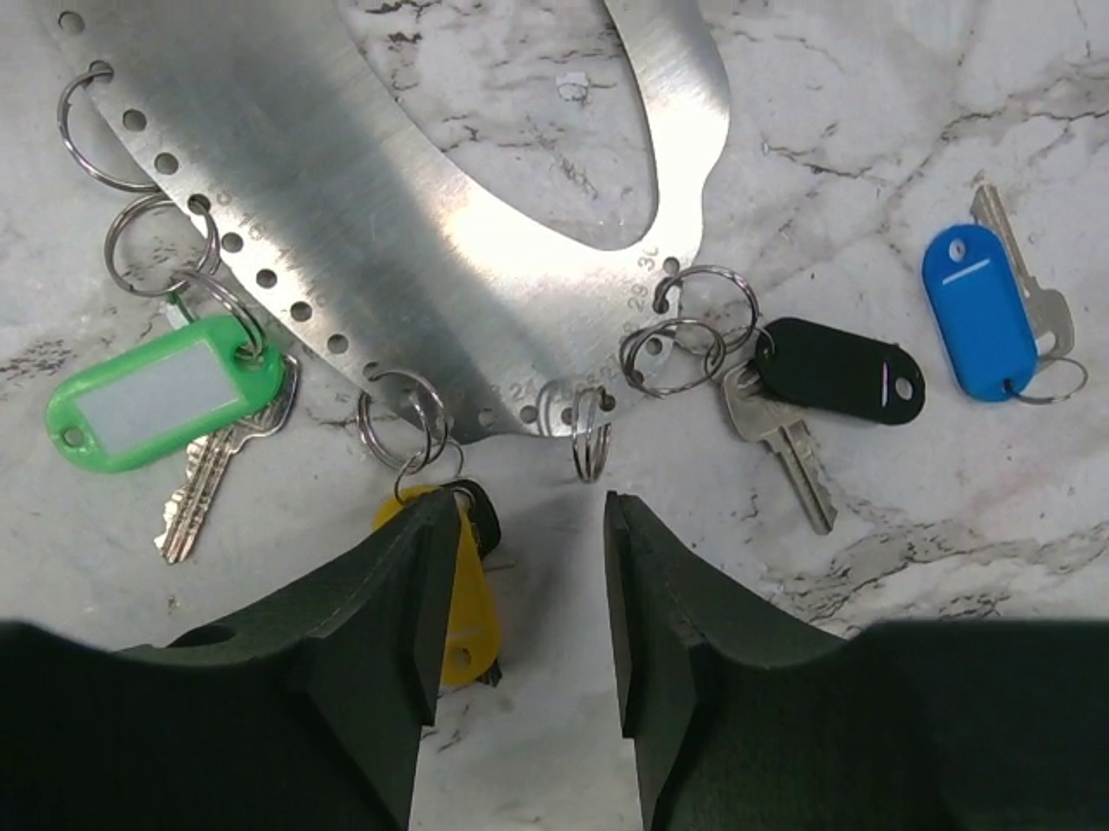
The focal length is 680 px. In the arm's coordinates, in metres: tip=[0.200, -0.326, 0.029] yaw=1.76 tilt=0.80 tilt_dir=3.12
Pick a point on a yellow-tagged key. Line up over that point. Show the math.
Yellow-tagged key: at (472, 650)
Where the gripper would land: (518, 496)
Error right in the image ~ -0.012 m
Error up in the image ~ -0.033 m
Image right, in the arm's axes = (cos(yaw), sin(yaw)) = (cos(1.76), sin(1.76)) = (-0.188, 0.982)
Image up, in the arm's axes = (-sin(yaw), cos(yaw)) = (-0.982, -0.188)
Move = error right * image right + error up * image up = -0.012 * (-0.188, 0.982) + (-0.033) * (-0.982, -0.188) = (0.035, -0.006) m
New position = tip + move = (0.200, -0.326) + (0.035, -0.006) = (0.235, -0.332) m
Distance to move = sqrt(0.035**2 + (-0.006)**2) = 0.036 m
Already lined up (within 0.02 m)? 0.036 >= 0.02, so no
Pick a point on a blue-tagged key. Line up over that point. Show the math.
Blue-tagged key: at (972, 289)
Where the gripper would land: (518, 496)
Error right in the image ~ 0.121 m
Error up in the image ~ 0.051 m
Image right, in the arm's axes = (cos(yaw), sin(yaw)) = (cos(1.76), sin(1.76)) = (-0.188, 0.982)
Image up, in the arm's axes = (-sin(yaw), cos(yaw)) = (-0.982, -0.188)
Move = error right * image right + error up * image up = 0.121 * (-0.188, 0.982) + 0.051 * (-0.982, -0.188) = (-0.073, 0.109) m
New position = tip + move = (0.200, -0.326) + (-0.073, 0.109) = (0.127, -0.217) m
Distance to move = sqrt((-0.073)**2 + 0.109**2) = 0.131 m
Already lined up (within 0.02 m)? 0.131 >= 0.02, so no
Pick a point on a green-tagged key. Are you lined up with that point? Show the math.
Green-tagged key: at (129, 411)
Where the gripper would land: (518, 496)
Error right in the image ~ -0.083 m
Error up in the image ~ 0.023 m
Image right, in the arm's axes = (cos(yaw), sin(yaw)) = (cos(1.76), sin(1.76)) = (-0.188, 0.982)
Image up, in the arm's axes = (-sin(yaw), cos(yaw)) = (-0.982, -0.188)
Move = error right * image right + error up * image up = -0.083 * (-0.188, 0.982) + 0.023 * (-0.982, -0.188) = (-0.007, -0.086) m
New position = tip + move = (0.200, -0.326) + (-0.007, -0.086) = (0.193, -0.412) m
Distance to move = sqrt((-0.007)**2 + (-0.086)**2) = 0.086 m
Lined up (within 0.02 m)? 0.086 >= 0.02, so no
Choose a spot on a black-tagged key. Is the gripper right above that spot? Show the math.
Black-tagged key: at (815, 364)
Where the gripper would land: (518, 496)
Error right in the image ~ 0.074 m
Error up in the image ~ 0.032 m
Image right, in the arm's axes = (cos(yaw), sin(yaw)) = (cos(1.76), sin(1.76)) = (-0.188, 0.982)
Image up, in the arm's axes = (-sin(yaw), cos(yaw)) = (-0.982, -0.188)
Move = error right * image right + error up * image up = 0.074 * (-0.188, 0.982) + 0.032 * (-0.982, -0.188) = (-0.045, 0.067) m
New position = tip + move = (0.200, -0.326) + (-0.045, 0.067) = (0.155, -0.259) m
Distance to move = sqrt((-0.045)**2 + 0.067**2) = 0.081 m
Lined up (within 0.02 m)? 0.081 >= 0.02, so no
